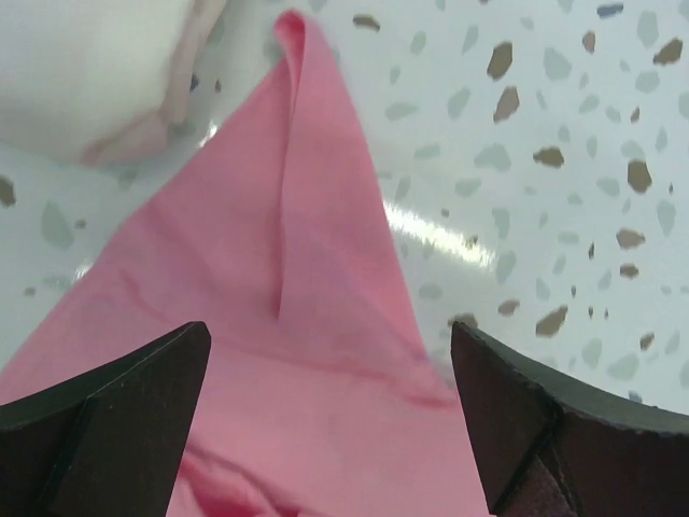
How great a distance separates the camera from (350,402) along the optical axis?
0.244 meters

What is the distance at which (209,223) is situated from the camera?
213mm

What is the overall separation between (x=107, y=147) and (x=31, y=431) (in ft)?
0.404

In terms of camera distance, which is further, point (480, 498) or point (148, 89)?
point (480, 498)

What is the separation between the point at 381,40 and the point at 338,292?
132mm

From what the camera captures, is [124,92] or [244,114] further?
[244,114]

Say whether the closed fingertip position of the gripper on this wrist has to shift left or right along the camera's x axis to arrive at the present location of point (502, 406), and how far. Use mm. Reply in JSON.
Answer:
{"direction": "right", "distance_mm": 45}

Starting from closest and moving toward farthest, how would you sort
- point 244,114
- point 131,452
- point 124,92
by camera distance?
1. point 131,452
2. point 124,92
3. point 244,114

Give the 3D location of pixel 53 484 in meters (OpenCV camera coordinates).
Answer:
(-0.050, 0.037, 0.070)

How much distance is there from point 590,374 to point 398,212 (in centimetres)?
16.9

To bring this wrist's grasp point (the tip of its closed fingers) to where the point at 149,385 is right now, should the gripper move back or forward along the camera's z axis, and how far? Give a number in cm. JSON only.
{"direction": "back", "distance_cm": 4.5}

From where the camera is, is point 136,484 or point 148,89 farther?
point 148,89

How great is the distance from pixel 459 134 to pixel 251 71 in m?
0.112

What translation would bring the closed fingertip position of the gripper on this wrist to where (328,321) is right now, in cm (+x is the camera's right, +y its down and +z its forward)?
(-0.4, 0.9, 8.5)

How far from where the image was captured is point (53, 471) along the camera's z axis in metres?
0.070

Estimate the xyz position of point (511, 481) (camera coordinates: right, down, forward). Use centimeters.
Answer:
(3.7, 5.0, 9.5)

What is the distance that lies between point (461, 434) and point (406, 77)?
21.2cm

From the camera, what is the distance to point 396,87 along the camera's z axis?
217 millimetres

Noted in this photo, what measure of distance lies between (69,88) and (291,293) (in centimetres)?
13.1

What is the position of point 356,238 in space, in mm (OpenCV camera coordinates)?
(3, -13, 227)

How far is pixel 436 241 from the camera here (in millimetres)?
235

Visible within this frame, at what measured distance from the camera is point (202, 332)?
0.469 feet

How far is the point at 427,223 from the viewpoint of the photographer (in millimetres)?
233

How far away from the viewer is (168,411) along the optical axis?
0.114m

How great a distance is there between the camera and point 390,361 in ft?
0.799

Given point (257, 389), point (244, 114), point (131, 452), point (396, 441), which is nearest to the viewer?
point (131, 452)

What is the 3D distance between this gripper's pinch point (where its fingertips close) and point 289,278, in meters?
0.082
